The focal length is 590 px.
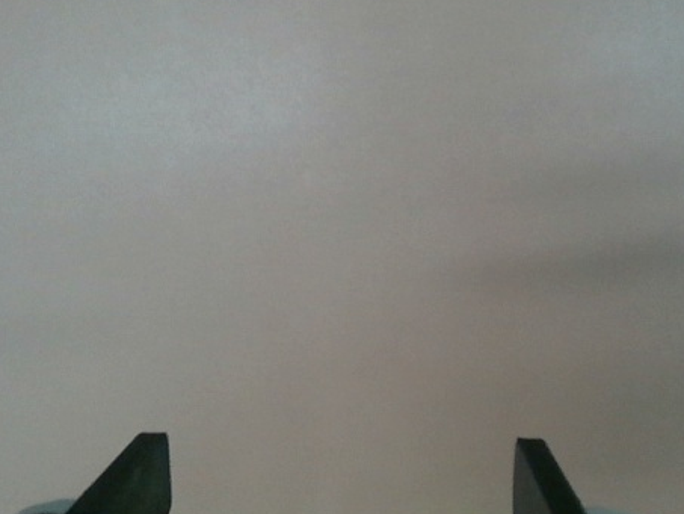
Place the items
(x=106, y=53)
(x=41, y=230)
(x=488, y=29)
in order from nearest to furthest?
(x=488, y=29) → (x=106, y=53) → (x=41, y=230)

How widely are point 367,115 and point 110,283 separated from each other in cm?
33.3

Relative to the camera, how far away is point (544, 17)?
558mm

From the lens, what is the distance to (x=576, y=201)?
59.0cm

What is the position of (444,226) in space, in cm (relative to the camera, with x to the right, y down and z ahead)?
(10.8, -3.3, 60.8)

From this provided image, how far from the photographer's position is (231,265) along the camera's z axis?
0.64m

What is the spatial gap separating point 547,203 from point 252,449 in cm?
42.7

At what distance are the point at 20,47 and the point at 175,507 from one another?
1.752 feet

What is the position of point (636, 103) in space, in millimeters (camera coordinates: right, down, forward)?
(295, -154, 565)

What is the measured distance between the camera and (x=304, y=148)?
0.60 metres

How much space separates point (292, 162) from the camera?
60.9cm

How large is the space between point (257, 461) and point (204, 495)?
7.8 centimetres

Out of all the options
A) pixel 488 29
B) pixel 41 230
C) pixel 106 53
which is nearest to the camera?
pixel 488 29

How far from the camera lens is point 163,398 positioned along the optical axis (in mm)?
677

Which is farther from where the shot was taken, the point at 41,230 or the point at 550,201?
the point at 41,230

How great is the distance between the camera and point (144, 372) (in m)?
0.67

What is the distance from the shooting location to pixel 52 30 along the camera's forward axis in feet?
1.99

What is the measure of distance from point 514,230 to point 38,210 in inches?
19.98

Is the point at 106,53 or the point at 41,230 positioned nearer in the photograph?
the point at 106,53

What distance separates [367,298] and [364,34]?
27.1 cm

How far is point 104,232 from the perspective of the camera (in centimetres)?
64.3

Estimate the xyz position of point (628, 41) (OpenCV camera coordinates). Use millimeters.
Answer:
(283, -212, 554)

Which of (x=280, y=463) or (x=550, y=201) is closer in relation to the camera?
(x=550, y=201)
